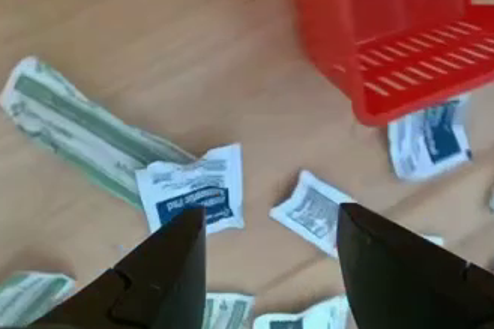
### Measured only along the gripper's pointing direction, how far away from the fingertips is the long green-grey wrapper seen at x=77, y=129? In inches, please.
The fingertips would come level with the long green-grey wrapper seen at x=77, y=129 after a forward move of 3 in.

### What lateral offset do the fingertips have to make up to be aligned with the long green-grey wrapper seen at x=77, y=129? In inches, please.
Compared with the fingertips, the long green-grey wrapper seen at x=77, y=129 sits off to the side by 3 in left.

